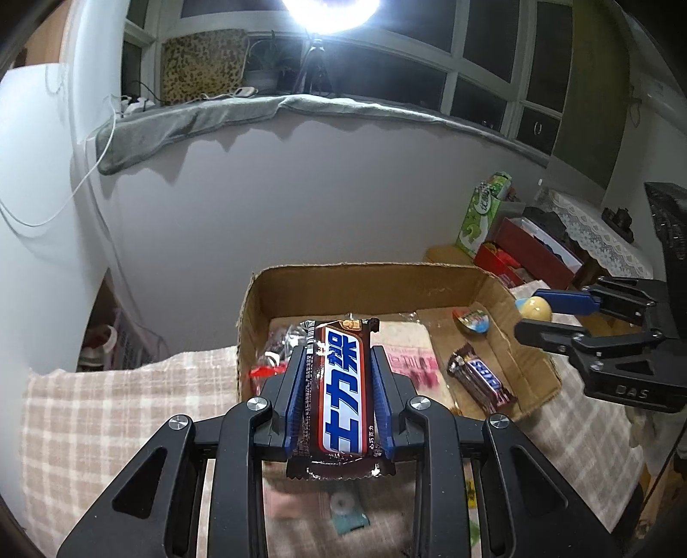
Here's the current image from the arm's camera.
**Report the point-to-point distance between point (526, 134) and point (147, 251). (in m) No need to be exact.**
2.44

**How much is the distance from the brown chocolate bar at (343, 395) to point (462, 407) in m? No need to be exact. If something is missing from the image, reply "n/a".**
0.17

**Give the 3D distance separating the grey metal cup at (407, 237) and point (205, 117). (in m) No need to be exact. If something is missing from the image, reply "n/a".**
n/a

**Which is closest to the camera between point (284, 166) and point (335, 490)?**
point (335, 490)

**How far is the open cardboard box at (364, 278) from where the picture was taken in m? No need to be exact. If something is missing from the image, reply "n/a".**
0.25

